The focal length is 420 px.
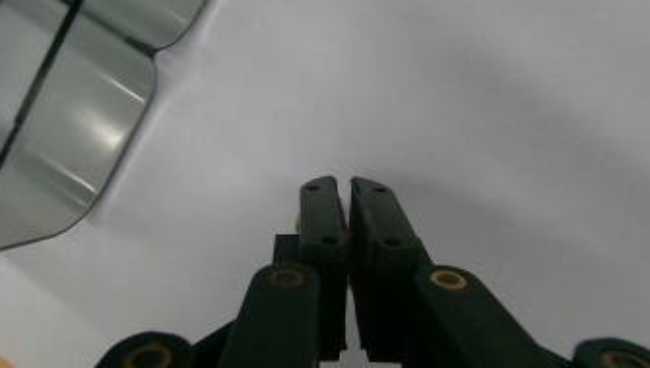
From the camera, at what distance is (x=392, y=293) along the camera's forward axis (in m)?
0.076

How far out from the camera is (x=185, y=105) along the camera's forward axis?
126 millimetres

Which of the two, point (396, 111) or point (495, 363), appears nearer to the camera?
point (495, 363)

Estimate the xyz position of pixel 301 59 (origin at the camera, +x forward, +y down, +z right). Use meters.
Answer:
(0.122, -0.036, -0.007)

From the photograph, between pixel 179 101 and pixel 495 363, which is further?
pixel 179 101

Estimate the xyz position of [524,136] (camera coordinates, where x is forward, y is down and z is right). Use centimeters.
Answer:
(11.8, -1.3, 5.4)

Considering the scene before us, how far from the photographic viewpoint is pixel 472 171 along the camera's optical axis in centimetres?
12.0

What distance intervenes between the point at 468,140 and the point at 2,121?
14.4 centimetres

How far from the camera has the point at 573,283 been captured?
119 mm

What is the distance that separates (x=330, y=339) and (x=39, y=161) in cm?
11.2

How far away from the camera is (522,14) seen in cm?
11.6

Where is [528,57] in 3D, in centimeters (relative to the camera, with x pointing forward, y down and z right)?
(11.7, -3.4, 5.5)

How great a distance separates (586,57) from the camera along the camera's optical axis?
115mm

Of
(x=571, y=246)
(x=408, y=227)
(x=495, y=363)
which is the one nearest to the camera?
(x=495, y=363)

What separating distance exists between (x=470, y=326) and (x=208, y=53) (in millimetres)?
103

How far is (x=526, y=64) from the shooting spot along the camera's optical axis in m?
0.117

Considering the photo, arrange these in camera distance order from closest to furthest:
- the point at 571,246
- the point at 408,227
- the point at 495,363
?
the point at 495,363 < the point at 408,227 < the point at 571,246

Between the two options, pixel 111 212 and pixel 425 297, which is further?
pixel 111 212

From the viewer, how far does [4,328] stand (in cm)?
13.6

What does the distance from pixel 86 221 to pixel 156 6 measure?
70 mm

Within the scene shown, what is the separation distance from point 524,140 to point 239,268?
0.294ft

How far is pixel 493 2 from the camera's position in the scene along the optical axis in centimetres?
11.7
